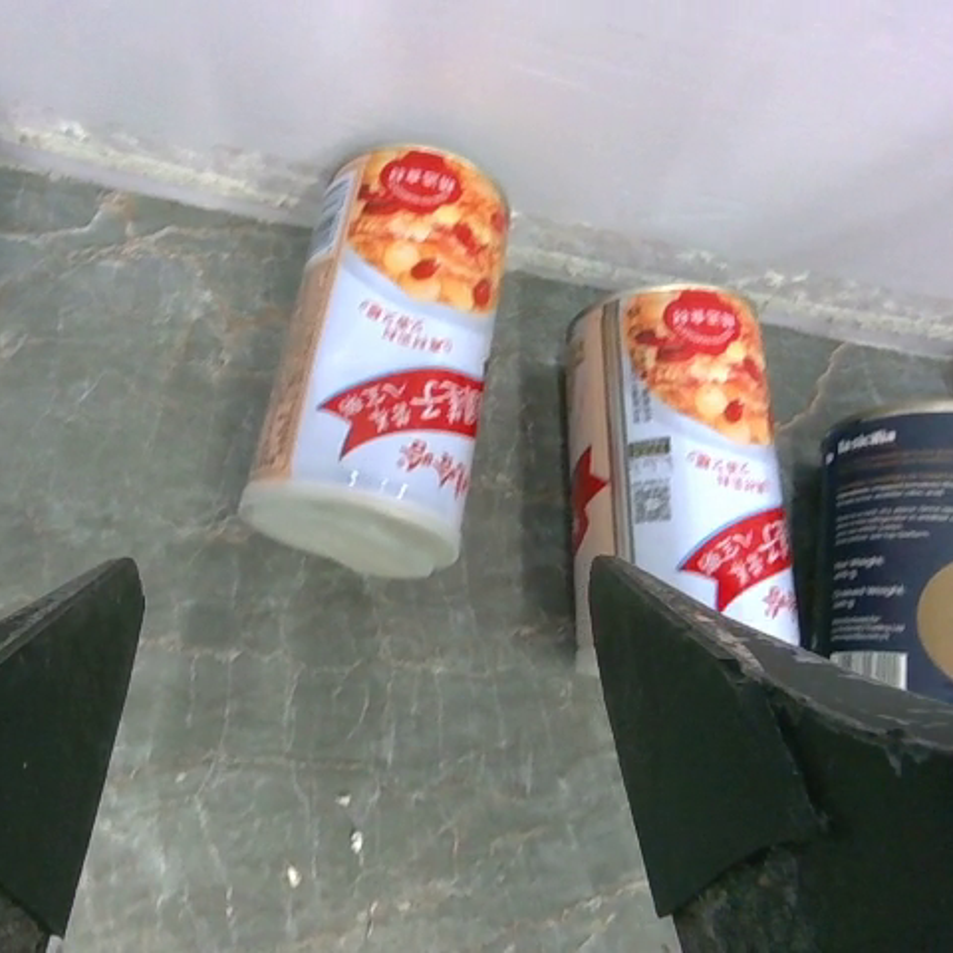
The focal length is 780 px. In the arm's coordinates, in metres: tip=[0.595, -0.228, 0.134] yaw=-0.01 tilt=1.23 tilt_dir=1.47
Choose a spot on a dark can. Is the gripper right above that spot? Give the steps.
Dark can: at (906, 604)
Where the gripper would land: (290, 645)
Gap right in the image ≈ 0.183 m
Gap up in the image ≈ 0.007 m
Image right, in the arm's axes = (cos(yaw), sin(yaw)) = (cos(-0.01), sin(-0.01)) = (1.000, -0.010)
Image up, in the arm's axes = (-sin(yaw), cos(yaw)) = (0.010, 1.000)
Move = gap right · image right + gap up · image up = 0.183 · (1.000, -0.010) + 0.007 · (0.010, 1.000) = (0.183, 0.005) m
Target = tip + move = (0.595, -0.228) + (0.183, 0.005) = (0.778, -0.223) m
Length of the move = √(0.183² + 0.005²) = 0.183 m
Lined up (within 0.02 m)? 0.183 ≥ 0.02, so no
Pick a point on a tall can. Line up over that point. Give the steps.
Tall can: at (368, 441)
Where the gripper would land: (290, 645)
Gap right in the image ≈ 0.012 m
Gap up in the image ≈ 0.045 m
Image right, in the arm's axes = (cos(yaw), sin(yaw)) = (cos(-0.01), sin(-0.01)) = (1.000, -0.010)
Image up, in the arm's axes = (-sin(yaw), cos(yaw)) = (0.010, 1.000)
Move = gap right · image right + gap up · image up = 0.012 · (1.000, -0.010) + 0.045 · (0.010, 1.000) = (0.012, 0.045) m
Target = tip + move = (0.595, -0.228) + (0.012, 0.045) = (0.607, -0.183) m
Length of the move = √(0.012² + 0.045²) = 0.047 m
Lined up to begin with (within 0.02 m)? 0.047 ≥ 0.02, so no
